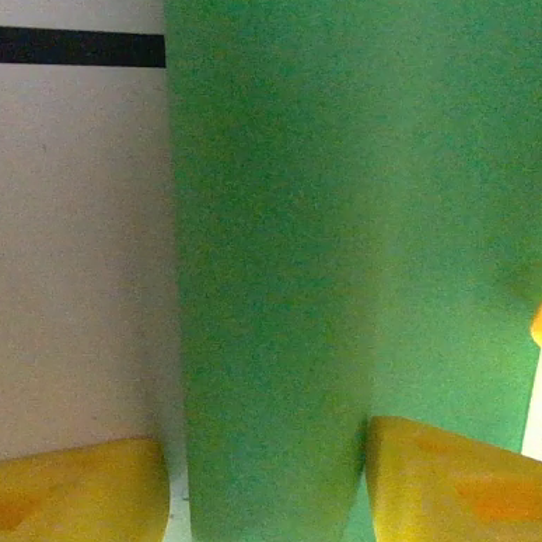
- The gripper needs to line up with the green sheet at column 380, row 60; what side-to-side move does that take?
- 0.7 in right.
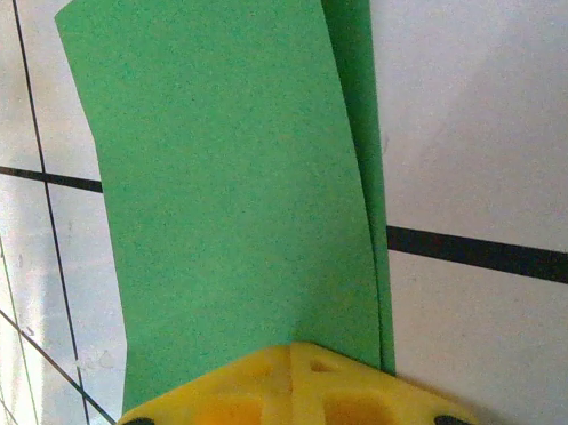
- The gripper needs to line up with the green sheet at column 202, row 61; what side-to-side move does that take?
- 0.6 in left.
